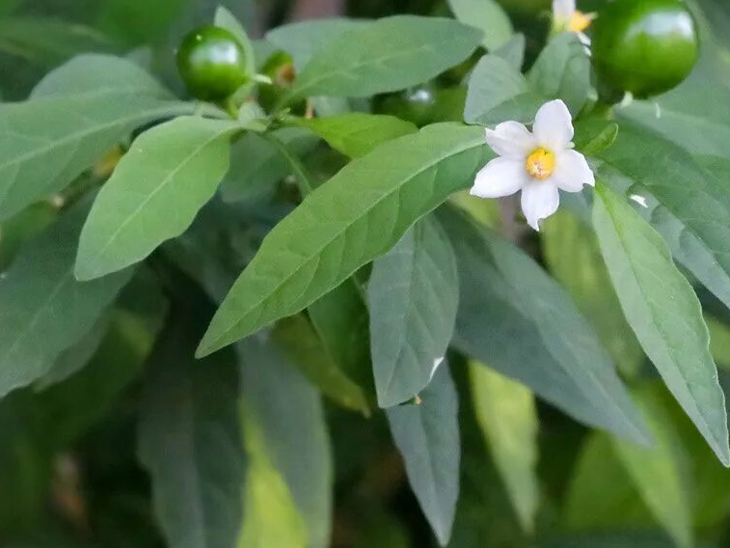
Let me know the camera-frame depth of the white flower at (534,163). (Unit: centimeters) 17.0 centimeters.
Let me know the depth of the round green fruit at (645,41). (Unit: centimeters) 18.0 centimeters.
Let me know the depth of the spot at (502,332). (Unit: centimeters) 19.7 centimeters.
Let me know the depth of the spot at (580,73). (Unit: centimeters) 18.7 centimeters.
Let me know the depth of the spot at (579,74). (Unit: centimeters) 18.7 centimeters.
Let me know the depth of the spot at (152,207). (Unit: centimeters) 17.3 centimeters.
